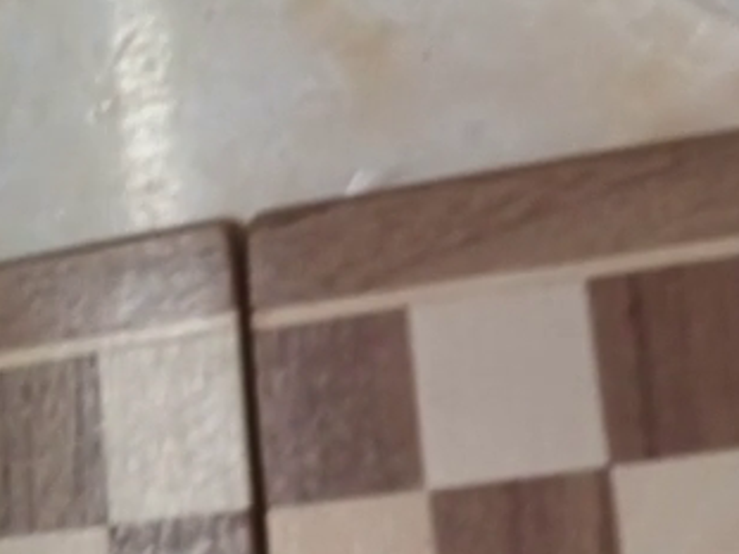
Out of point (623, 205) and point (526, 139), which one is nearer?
point (623, 205)

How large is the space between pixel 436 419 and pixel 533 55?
0.255ft

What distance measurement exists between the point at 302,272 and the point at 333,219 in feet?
0.03

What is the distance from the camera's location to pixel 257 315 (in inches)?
8.24

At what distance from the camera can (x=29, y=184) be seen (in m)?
0.26

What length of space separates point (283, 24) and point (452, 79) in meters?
0.04

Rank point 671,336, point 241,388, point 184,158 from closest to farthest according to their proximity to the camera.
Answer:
point 671,336, point 241,388, point 184,158

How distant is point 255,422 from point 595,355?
5.9 centimetres

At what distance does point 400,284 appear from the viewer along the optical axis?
0.20 metres

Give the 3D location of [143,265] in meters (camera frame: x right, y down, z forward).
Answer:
(-0.041, -0.002, 0.218)

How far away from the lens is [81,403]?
0.711 ft

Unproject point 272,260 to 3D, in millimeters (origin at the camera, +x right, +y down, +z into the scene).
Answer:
(-17, -3, 211)

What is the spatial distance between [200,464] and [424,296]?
48 millimetres

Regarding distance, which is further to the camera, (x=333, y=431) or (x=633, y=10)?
(x=633, y=10)

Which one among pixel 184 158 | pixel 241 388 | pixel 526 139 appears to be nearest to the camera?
pixel 241 388

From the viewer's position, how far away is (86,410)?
0.709 feet

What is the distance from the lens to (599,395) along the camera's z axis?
189mm

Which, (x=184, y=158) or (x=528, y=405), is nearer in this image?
(x=528, y=405)

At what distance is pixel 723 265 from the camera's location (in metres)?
0.19

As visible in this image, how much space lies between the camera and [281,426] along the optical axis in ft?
0.67

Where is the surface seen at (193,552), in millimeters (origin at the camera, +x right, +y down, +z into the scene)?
(-30, 47, 204)

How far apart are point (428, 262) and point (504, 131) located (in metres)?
0.04

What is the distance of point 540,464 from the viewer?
0.622 feet
